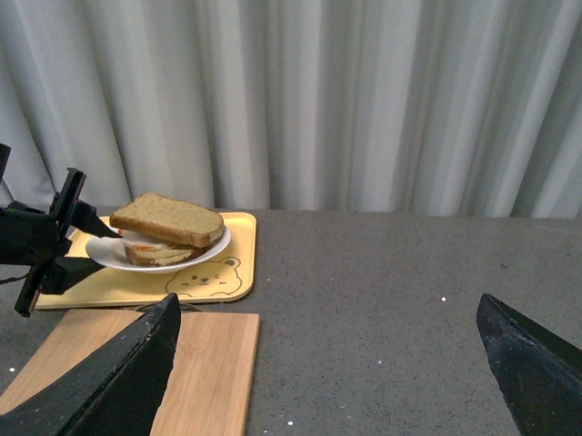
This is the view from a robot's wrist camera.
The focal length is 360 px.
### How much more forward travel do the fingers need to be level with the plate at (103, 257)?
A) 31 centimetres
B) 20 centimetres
A)

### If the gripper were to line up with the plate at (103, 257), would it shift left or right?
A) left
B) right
A)

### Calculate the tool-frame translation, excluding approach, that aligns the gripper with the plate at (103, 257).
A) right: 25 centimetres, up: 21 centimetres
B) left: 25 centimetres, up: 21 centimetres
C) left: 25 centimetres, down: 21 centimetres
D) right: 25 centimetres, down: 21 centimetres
C)

